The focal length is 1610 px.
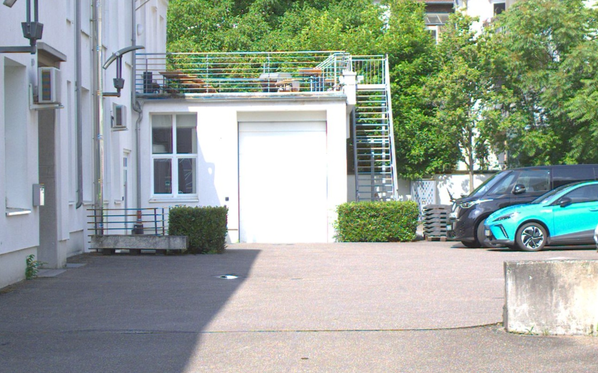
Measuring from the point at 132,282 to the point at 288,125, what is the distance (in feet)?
73.7

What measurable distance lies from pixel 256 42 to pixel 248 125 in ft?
87.5

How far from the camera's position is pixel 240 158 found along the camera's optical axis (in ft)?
145

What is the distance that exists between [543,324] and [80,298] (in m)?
6.83

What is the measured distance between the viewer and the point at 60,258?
27164 mm

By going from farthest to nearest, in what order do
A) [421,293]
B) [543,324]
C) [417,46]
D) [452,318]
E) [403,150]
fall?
[417,46], [403,150], [421,293], [452,318], [543,324]

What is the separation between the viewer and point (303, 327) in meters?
15.5

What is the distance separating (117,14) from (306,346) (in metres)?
25.0

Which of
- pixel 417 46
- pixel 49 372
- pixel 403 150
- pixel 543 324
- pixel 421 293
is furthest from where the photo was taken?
pixel 417 46

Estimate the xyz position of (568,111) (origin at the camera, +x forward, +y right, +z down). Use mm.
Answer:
(49838, 8296, -2307)

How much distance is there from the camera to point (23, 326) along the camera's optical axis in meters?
15.7

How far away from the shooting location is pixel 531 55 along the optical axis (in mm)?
50571

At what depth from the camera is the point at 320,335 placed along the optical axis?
1483cm

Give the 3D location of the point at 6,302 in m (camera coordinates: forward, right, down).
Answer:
(18.96, -3.47, 1.36)

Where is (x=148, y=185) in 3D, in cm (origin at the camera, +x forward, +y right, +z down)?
(4398, -413, -3)

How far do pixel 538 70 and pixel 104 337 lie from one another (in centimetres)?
3768

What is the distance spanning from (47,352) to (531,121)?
1460 inches

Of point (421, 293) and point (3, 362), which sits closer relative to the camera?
point (3, 362)

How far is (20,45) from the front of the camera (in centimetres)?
2203

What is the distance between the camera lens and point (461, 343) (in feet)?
46.6

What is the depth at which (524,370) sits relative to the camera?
12.4 m

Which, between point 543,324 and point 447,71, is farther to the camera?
point 447,71

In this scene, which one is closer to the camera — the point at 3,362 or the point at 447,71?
the point at 3,362
